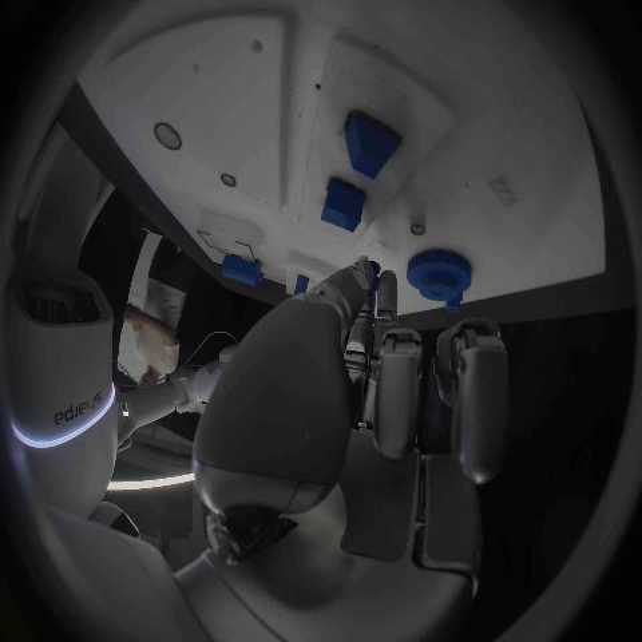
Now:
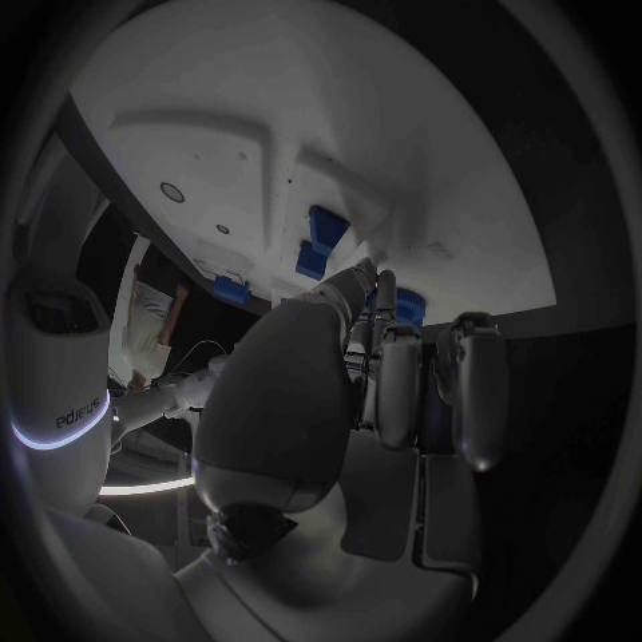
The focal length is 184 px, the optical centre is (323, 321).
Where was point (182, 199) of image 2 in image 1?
[179, 144]
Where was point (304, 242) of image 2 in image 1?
[332, 181]
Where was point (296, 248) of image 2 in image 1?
[321, 192]
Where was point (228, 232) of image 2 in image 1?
[234, 183]
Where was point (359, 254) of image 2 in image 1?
[401, 200]
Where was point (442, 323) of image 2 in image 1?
[482, 298]
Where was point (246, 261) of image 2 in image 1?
[258, 230]
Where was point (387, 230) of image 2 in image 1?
[442, 159]
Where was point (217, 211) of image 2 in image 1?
[221, 153]
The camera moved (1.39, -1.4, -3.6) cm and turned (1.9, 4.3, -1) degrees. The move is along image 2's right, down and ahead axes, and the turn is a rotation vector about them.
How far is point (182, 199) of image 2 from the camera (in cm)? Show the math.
In image 1: (179, 144)
Lens distortion: too large to triangulate
Estimated depth ≈ 10.7 cm
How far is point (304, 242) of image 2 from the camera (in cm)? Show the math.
In image 1: (332, 181)
Lens distortion: too large to triangulate
Estimated depth ≈ 13.1 cm
